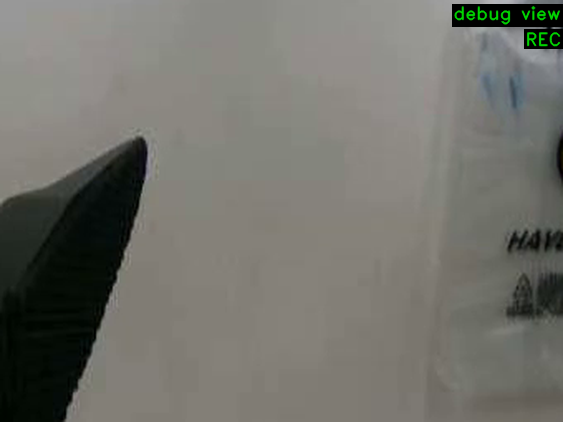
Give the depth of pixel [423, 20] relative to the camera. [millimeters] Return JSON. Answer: {"value_mm": 458}
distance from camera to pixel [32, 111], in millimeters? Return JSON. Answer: {"value_mm": 510}
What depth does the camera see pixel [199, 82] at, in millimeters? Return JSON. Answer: {"value_mm": 489}
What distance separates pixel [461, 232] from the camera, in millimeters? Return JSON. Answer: {"value_mm": 478}
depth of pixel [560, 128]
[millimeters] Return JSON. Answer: {"value_mm": 454}
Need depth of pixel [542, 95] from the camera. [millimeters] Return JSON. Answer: {"value_mm": 443}
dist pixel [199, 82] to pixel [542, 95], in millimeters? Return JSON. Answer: {"value_mm": 302}
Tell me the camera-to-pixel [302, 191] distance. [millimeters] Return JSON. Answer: {"value_mm": 507}
